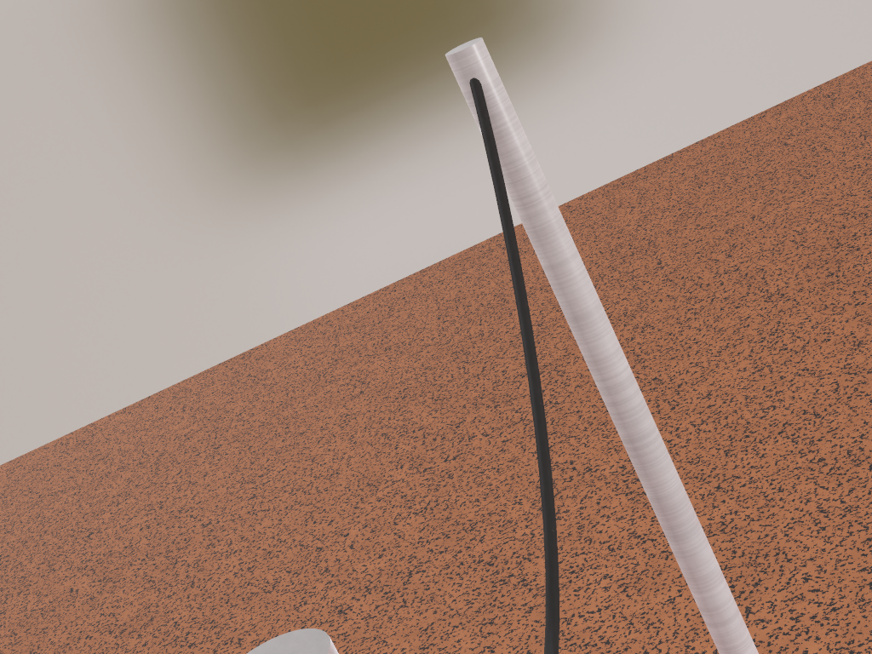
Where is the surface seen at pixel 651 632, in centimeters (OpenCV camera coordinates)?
(33.1, 47.1, 238.2)

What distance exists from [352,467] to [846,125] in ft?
5.85

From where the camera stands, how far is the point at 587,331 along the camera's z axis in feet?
2.24

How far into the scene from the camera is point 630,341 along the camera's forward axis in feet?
11.68

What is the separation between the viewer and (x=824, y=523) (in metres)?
2.45

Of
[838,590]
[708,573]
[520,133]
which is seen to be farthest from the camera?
[838,590]

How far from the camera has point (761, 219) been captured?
3.94 meters

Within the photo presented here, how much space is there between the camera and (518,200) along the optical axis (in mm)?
667

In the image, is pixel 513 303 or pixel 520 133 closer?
pixel 520 133

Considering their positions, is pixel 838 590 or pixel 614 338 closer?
pixel 614 338

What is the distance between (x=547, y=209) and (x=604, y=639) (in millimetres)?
1851

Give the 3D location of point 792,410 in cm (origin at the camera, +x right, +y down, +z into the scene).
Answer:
(66.1, 15.4, 286.5)

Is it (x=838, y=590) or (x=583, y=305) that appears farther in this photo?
(x=838, y=590)

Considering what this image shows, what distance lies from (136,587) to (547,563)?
3.12 m

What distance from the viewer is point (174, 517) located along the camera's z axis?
3846 mm

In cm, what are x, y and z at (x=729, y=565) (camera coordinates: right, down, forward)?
(46.7, 37.9, 246.1)

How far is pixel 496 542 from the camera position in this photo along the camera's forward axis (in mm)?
2912

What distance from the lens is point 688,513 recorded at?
28.03 inches

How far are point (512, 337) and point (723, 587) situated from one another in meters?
3.23

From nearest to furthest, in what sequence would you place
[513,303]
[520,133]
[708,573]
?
[520,133] < [708,573] < [513,303]

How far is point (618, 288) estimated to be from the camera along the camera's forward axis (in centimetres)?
394.0

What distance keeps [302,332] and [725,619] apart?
13.878 feet
